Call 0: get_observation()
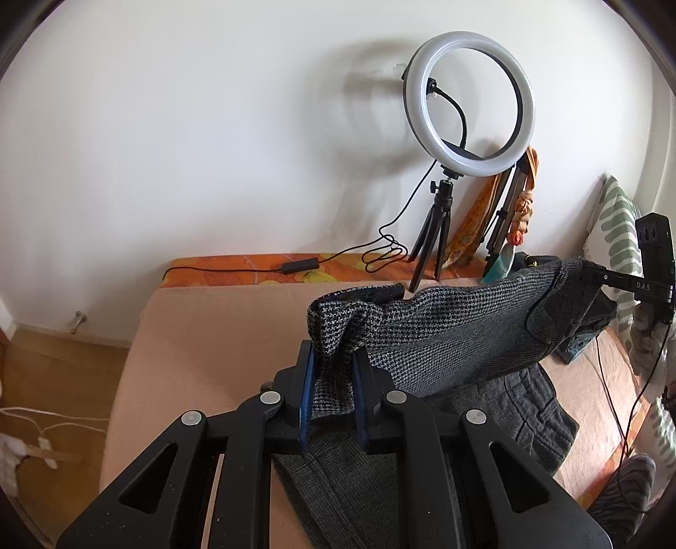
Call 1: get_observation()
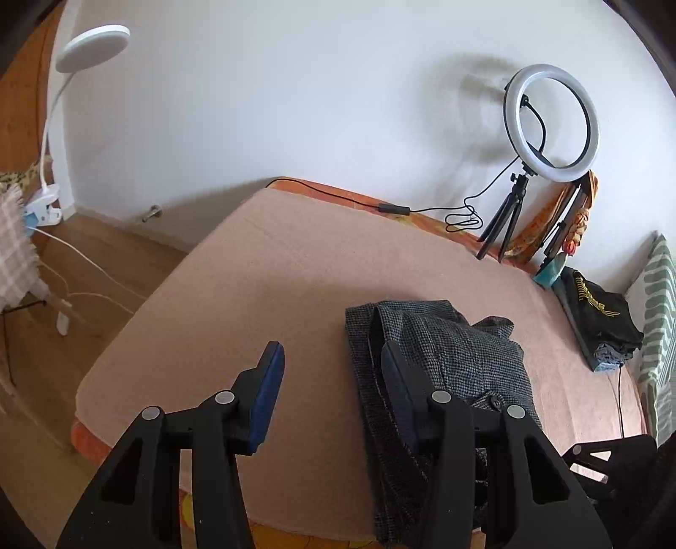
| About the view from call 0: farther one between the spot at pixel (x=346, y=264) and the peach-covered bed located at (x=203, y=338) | The spot at pixel (x=346, y=264). |
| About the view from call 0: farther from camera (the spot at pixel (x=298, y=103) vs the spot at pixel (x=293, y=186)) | The spot at pixel (x=293, y=186). |
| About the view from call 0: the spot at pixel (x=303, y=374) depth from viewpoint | 8.1 centimetres. |
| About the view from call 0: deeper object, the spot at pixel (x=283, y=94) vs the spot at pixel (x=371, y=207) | The spot at pixel (x=371, y=207). |
